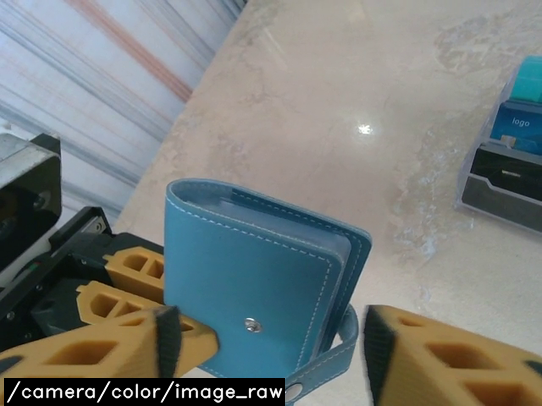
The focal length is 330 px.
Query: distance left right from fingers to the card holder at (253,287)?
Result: 7 mm left
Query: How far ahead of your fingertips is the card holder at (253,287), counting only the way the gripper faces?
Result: 29 mm
